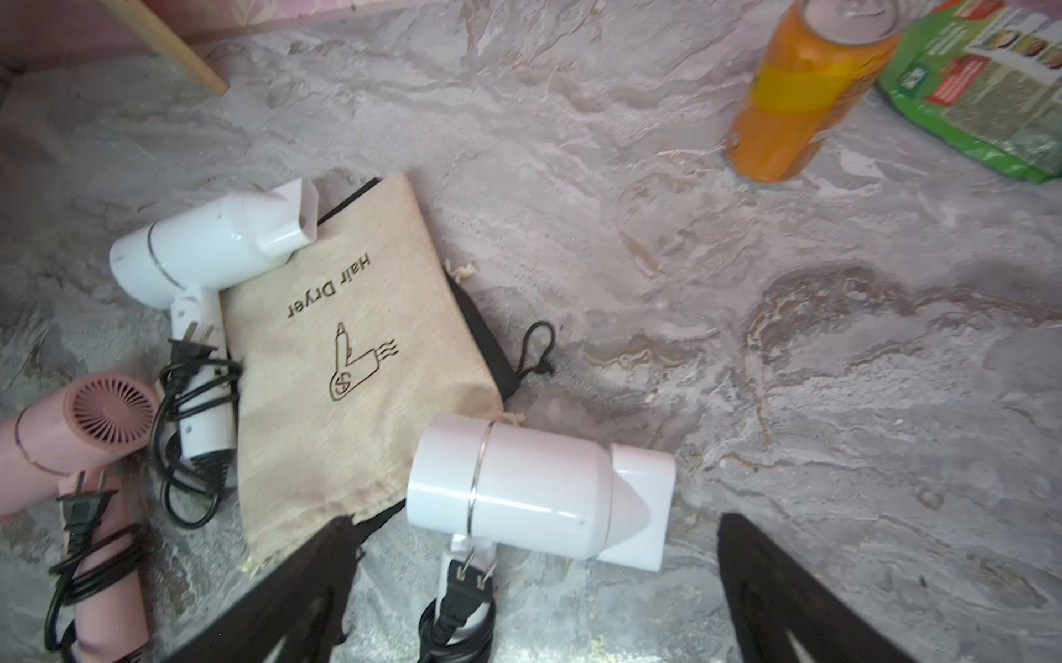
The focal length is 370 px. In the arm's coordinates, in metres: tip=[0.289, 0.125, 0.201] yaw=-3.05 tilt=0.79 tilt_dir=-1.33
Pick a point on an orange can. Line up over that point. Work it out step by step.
Orange can: at (835, 40)
Going straight down, the gripper lands at: (564, 492)
Gap right in the picture: about 0.155 m
Gap up in the picture: about 0.223 m
Picture right, in the arm's axes = (cos(yaw), sin(yaw)) = (cos(-3.05), sin(-3.05)) = (-0.996, -0.091)
Picture up, in the arm's axes = (-sin(yaw), cos(yaw)) = (0.091, -0.996)
Move = gap right * picture right + gap up * picture up = 0.155 * (-0.996, -0.091) + 0.223 * (0.091, -0.996) = (-0.134, -0.236) m
Goal = tip + move = (0.289, 0.125) + (-0.134, -0.236) = (0.155, -0.111) m
Length of the move = sqrt((-0.134)^2 + (-0.236)^2) = 0.271 m
Lined up already (within 0.02 m)? 0.271 >= 0.02, so no
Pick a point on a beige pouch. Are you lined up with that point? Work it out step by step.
Beige pouch: at (352, 343)
Going straight down, the gripper lands at: (564, 492)
Gap right in the picture: about -0.180 m
Gap up in the picture: about 0.100 m
Picture right, in the arm's axes = (cos(yaw), sin(yaw)) = (cos(-3.05), sin(-3.05)) = (-0.996, -0.091)
Picture up, in the arm's axes = (-sin(yaw), cos(yaw)) = (0.091, -0.996)
Move = gap right * picture right + gap up * picture up = -0.180 * (-0.996, -0.091) + 0.100 * (0.091, -0.996) = (0.188, -0.083) m
Goal = tip + move = (0.289, 0.125) + (0.188, -0.083) = (0.477, 0.042) m
Length of the move = sqrt(0.188^2 + (-0.083)^2) = 0.206 m
Lined up (within 0.02 m)? 0.206 >= 0.02, so no
